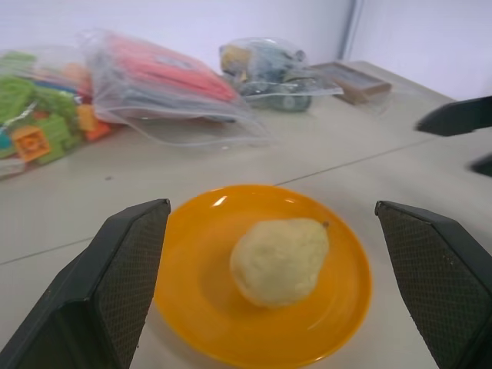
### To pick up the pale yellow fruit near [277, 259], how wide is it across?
approximately 7.1 cm

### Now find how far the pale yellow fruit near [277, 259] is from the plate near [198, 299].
approximately 7.7 cm

